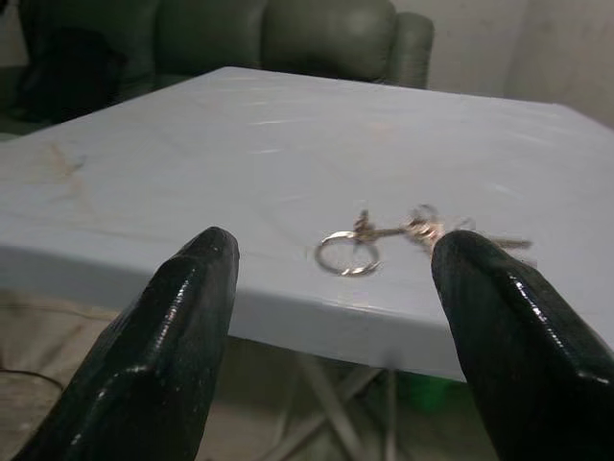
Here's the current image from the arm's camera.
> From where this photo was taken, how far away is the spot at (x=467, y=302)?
~8 centimetres
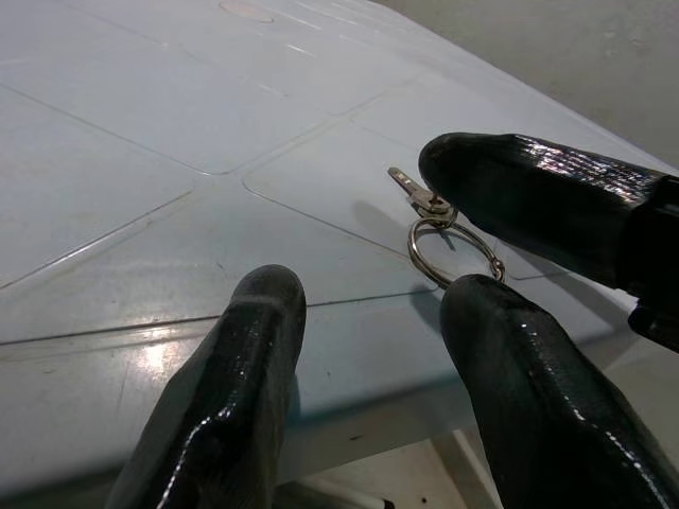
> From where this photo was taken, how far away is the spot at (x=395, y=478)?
~87 centimetres
